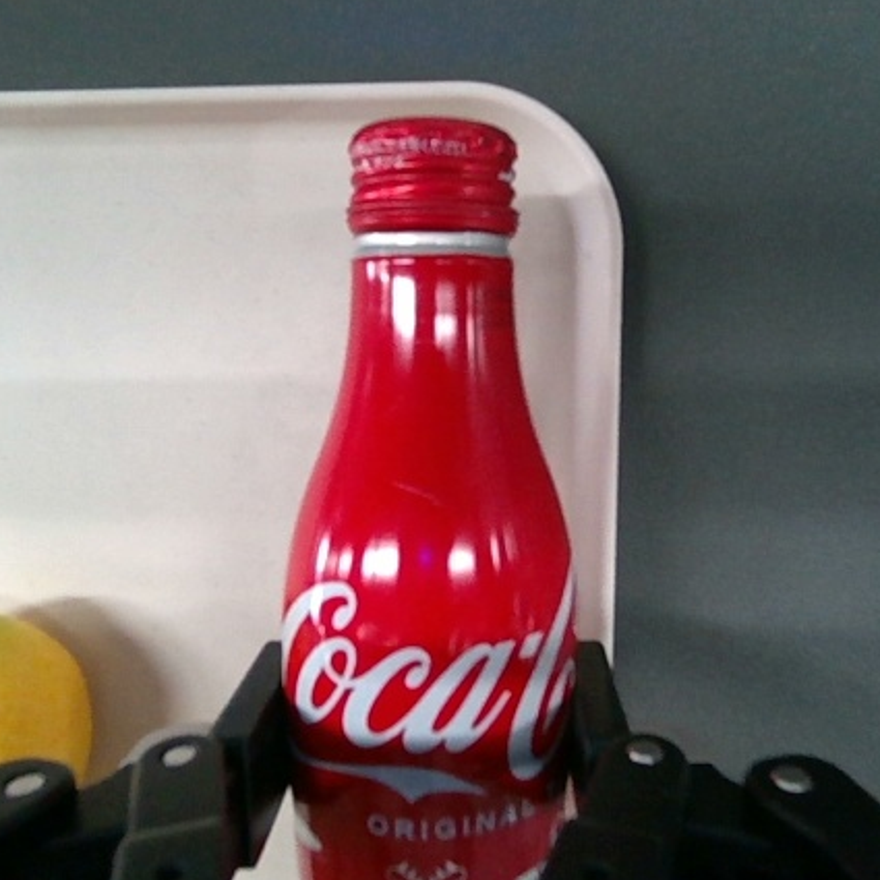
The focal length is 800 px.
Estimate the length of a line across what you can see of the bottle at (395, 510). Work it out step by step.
Actual span ≈ 4.2 cm
Edges: (301, 510), (560, 510)
Span in the image = 560 - 301 = 259 px
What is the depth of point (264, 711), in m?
0.123
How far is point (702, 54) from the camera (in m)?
0.175
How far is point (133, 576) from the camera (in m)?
0.194
